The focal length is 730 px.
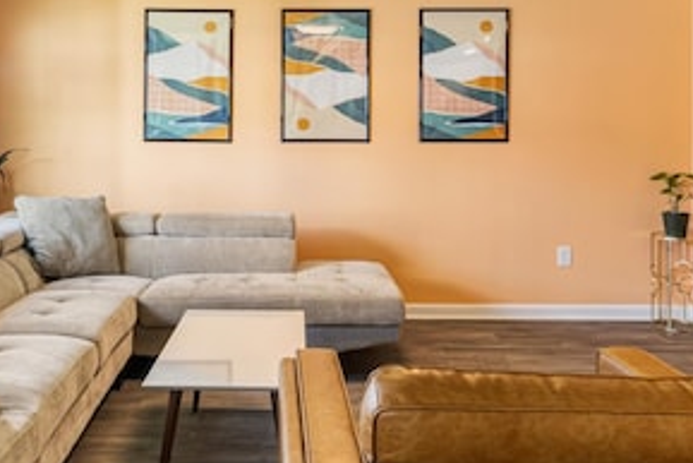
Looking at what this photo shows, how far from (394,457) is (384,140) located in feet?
11.9

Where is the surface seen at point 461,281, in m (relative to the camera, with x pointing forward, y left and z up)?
(4.95, -0.72, -0.31)

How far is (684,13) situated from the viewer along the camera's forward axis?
4879 millimetres

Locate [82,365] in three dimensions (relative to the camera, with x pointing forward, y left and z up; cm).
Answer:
(261, 97, -49)

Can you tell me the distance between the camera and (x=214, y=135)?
4.66 meters

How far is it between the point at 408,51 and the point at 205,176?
156cm

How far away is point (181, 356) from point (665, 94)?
3747mm

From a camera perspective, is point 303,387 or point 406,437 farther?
point 303,387

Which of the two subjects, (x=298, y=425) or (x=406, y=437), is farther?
(x=298, y=425)

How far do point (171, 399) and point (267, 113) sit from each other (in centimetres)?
263

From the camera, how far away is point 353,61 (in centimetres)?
468

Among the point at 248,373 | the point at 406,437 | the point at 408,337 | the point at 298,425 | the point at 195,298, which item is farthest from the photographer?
the point at 408,337

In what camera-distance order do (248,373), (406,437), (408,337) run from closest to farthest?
1. (406,437)
2. (248,373)
3. (408,337)

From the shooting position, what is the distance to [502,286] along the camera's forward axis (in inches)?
196

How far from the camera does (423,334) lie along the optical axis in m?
4.59

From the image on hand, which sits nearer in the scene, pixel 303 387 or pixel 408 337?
pixel 303 387

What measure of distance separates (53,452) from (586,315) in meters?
3.71

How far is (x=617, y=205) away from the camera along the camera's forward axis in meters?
5.00

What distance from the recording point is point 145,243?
4.22 metres

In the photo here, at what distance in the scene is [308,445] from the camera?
1383mm

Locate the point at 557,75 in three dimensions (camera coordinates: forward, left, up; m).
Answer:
(4.85, -1.33, 1.02)

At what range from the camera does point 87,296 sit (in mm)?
3423

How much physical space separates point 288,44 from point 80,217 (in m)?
1.74
